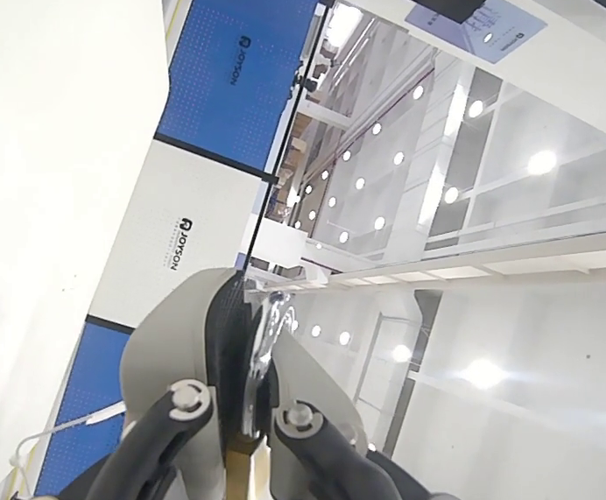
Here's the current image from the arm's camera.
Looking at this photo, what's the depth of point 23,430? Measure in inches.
18.2
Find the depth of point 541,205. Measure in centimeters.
472.0
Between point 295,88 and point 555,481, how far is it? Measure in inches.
166.9
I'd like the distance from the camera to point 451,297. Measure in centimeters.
554.7
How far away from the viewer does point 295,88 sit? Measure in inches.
128.6
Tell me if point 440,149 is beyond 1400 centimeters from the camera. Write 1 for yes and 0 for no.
0
